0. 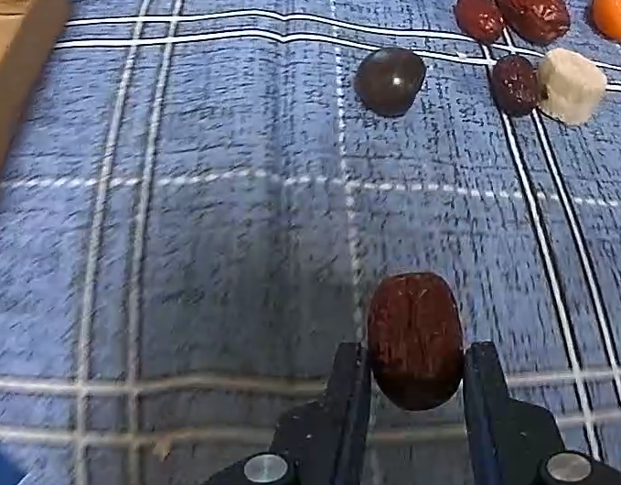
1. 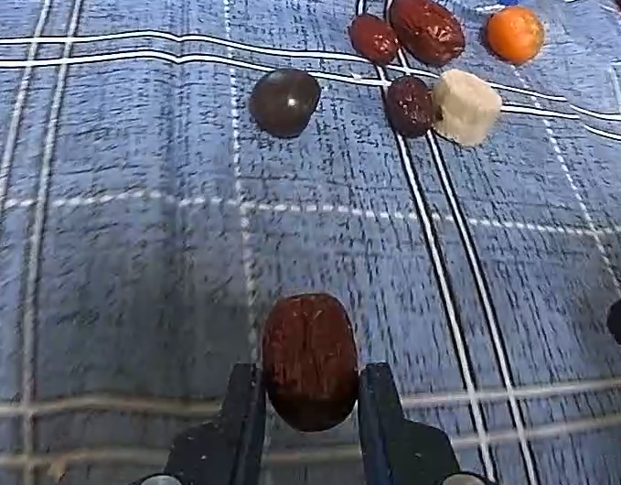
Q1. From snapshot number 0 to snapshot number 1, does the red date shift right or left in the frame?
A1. left

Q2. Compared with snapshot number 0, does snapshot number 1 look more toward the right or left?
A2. right

